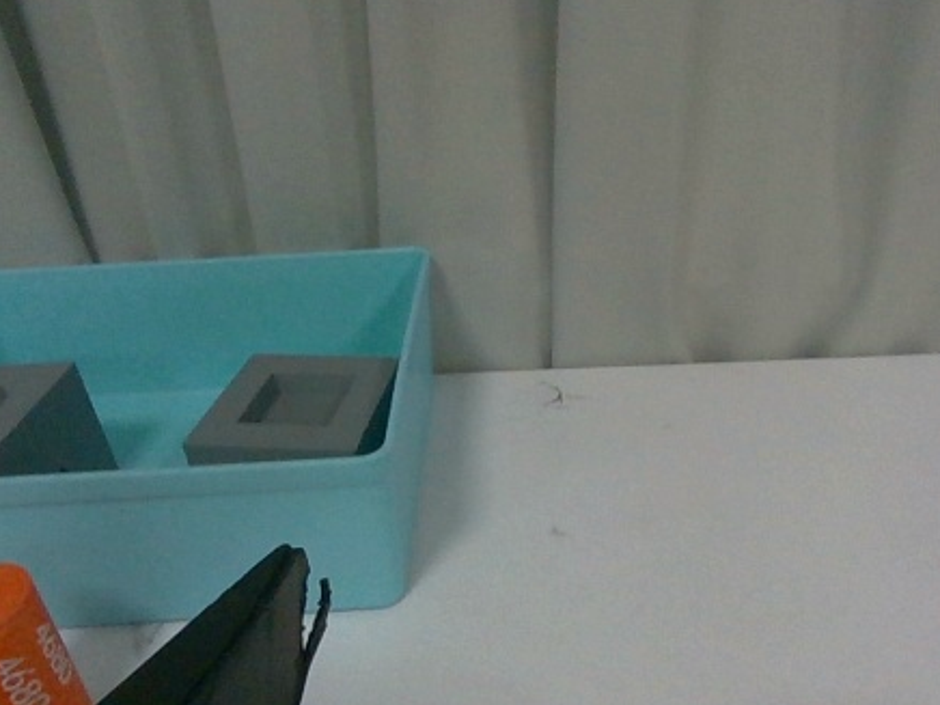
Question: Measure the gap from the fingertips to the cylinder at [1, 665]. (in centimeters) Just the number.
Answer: 33.7

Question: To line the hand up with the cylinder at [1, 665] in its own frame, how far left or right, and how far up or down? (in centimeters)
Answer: 22.4 to the left; 20.1 down

